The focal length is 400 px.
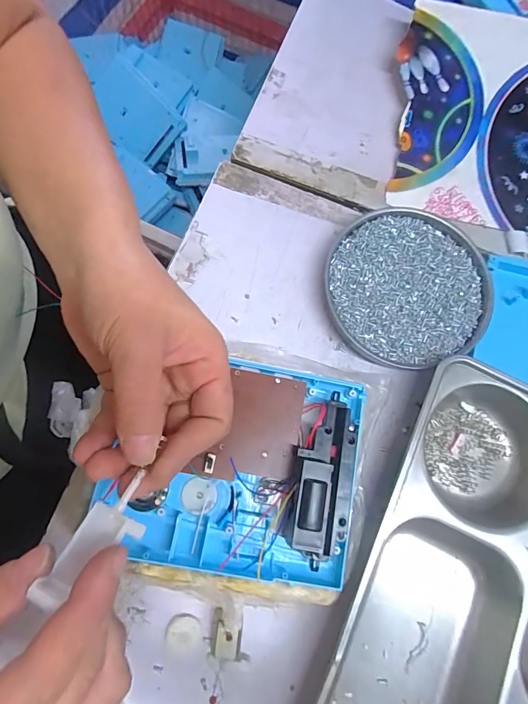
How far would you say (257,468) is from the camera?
0.879ft

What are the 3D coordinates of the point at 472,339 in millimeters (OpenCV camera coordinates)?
(166, -11, 319)

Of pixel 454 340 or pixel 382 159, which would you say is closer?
pixel 454 340

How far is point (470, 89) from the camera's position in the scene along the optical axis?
372mm

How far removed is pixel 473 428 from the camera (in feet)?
1.042

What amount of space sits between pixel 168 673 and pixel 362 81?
1.706 ft

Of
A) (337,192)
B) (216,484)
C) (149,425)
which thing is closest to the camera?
(149,425)

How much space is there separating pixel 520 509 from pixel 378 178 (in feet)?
0.956

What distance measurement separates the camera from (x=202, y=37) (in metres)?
0.887

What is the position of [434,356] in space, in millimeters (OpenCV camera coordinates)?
(135, 3, 317)

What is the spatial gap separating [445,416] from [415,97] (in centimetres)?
29.4

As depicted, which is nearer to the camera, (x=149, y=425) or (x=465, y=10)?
(x=149, y=425)

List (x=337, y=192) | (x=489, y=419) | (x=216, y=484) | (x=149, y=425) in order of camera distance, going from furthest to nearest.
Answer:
(x=337, y=192) > (x=489, y=419) > (x=216, y=484) > (x=149, y=425)

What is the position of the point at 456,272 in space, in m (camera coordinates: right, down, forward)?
(0.163, -0.067, 0.336)

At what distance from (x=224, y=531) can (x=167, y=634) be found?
8.1 centimetres

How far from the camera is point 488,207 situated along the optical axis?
0.360 m

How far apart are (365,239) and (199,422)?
0.718 ft

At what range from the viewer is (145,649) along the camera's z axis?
0.271m

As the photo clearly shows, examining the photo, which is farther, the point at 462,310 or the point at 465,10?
the point at 465,10

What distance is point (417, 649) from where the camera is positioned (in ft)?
0.926

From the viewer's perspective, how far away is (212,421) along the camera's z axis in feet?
0.686

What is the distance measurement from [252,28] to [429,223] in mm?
1072

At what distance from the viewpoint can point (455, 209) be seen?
36.0cm
